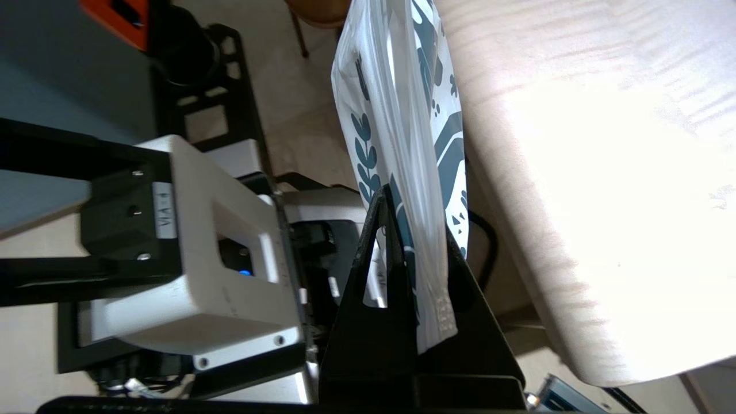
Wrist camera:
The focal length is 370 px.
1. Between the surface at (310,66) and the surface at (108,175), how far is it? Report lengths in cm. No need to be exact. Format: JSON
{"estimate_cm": 118}
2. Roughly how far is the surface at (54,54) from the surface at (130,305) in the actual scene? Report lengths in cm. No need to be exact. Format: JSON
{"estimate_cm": 85}
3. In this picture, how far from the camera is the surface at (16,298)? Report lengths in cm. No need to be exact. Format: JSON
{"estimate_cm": 18}
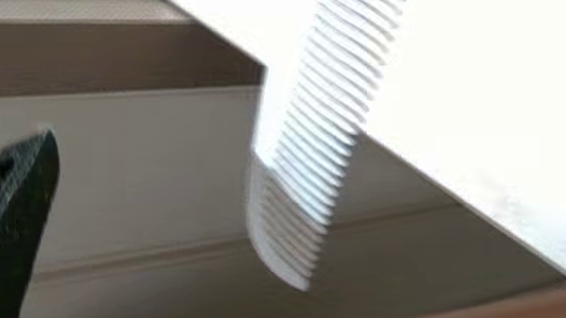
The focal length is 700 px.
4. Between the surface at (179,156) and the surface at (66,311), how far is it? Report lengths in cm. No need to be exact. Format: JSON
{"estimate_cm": 12}
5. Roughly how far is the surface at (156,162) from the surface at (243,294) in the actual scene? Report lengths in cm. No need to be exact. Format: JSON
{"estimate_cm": 14}
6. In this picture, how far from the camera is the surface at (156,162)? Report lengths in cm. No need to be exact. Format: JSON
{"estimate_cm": 41}
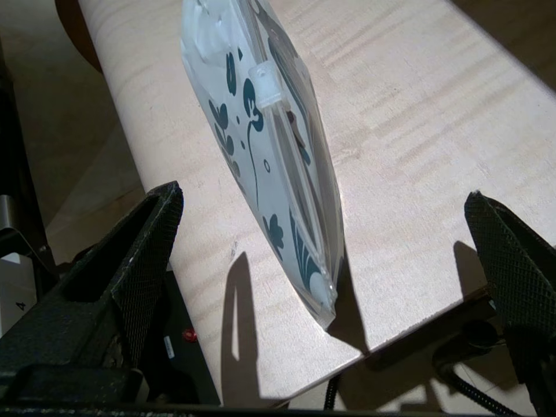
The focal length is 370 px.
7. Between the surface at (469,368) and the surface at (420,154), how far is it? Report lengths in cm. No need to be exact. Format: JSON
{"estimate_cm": 81}
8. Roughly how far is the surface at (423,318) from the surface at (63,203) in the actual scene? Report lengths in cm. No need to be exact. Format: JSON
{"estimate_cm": 138}
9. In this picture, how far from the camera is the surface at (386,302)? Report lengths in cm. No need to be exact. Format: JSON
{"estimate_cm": 16}
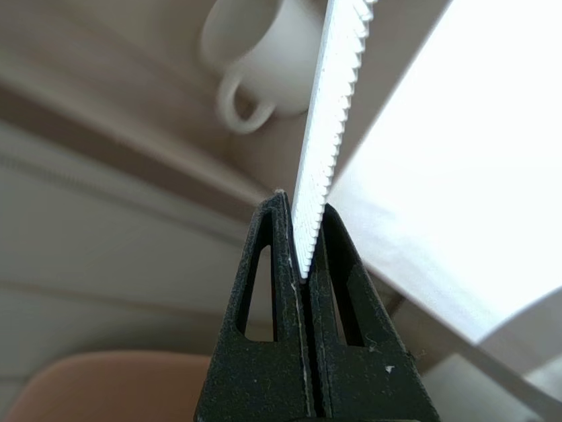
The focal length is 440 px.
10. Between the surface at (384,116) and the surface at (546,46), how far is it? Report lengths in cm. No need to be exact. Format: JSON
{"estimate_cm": 11}
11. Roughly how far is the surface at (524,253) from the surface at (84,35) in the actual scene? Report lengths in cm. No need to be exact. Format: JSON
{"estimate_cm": 35}
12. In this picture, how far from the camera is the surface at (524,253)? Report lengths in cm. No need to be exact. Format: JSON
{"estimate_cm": 28}
